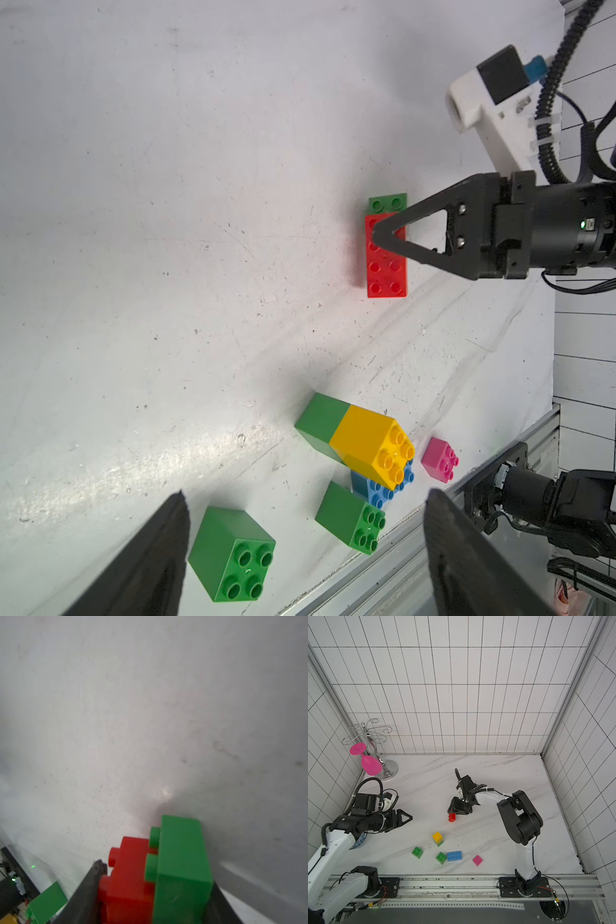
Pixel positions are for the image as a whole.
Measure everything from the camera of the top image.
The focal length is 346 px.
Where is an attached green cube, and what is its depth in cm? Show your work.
Position in the image: (387, 203)
Opposite edges: (369, 206), (406, 201)
Span in the image = √((406 - 369)² + (206 - 201)²) = 37 px
Physical span ≈ 3.1 cm
Depth = focal length × physical span / span in the image = 346 × 3.1 / 37 = 29.0 cm
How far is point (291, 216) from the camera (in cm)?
25.7
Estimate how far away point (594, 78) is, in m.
0.61
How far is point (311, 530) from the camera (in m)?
0.28
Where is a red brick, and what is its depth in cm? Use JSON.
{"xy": [385, 272], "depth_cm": 29.3}
